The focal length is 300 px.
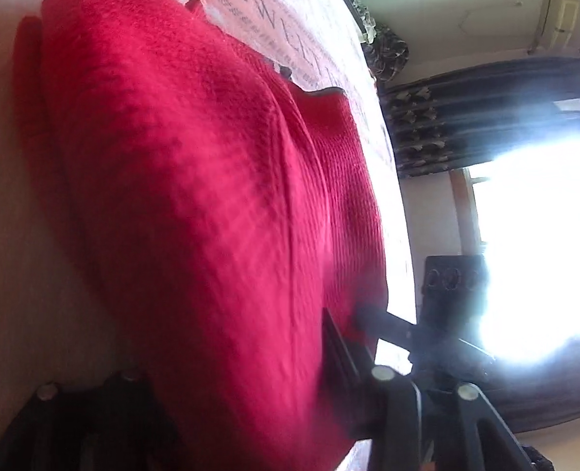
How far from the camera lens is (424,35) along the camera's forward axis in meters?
1.938

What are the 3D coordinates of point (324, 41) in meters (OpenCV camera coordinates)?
(0.061, -0.300, 0.391)

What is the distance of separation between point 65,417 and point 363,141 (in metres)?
0.469

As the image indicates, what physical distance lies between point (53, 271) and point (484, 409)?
4.95 inches

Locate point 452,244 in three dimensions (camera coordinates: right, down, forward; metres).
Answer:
(1.367, 0.063, 2.245)

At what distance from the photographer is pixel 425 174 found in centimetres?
233.7

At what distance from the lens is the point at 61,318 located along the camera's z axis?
0.205ft

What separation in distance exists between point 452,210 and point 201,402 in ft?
8.598

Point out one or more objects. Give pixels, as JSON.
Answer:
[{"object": "red knit", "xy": [177, 199]}, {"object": "bright window", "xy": [547, 243]}]

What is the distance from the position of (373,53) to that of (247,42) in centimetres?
217.6

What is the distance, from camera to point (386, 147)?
701mm

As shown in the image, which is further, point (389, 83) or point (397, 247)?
point (389, 83)

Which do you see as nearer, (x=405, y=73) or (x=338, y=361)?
(x=338, y=361)

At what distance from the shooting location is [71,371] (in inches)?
2.43

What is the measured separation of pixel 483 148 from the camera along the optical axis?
2061 millimetres

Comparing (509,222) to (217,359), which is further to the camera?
(509,222)

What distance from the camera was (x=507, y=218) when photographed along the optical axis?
6.618ft

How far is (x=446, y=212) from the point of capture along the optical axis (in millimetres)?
2284
